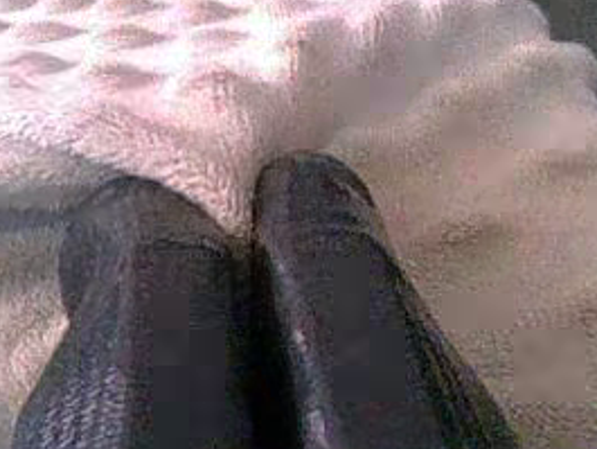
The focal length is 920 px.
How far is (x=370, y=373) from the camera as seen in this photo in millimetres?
66

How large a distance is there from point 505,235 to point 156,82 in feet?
0.159

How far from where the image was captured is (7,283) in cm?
10.4

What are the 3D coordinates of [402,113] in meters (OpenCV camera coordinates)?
(0.014, -0.016, 0.132)

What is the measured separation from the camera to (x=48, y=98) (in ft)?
0.337

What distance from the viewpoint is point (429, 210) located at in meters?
0.122

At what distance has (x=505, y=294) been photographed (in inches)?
4.57

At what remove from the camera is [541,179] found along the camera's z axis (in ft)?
0.430

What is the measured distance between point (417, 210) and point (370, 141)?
11 mm

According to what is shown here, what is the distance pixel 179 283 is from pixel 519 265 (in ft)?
0.199

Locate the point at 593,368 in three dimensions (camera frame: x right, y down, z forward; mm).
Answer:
(32, 15, 109)

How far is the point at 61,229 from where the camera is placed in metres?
0.103

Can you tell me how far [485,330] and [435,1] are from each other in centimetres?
6.3

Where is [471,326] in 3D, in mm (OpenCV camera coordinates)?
(19, 11, 112)

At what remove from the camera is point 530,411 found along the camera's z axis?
0.342 feet

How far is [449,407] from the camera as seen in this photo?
0.215 ft

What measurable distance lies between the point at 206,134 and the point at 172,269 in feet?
0.093
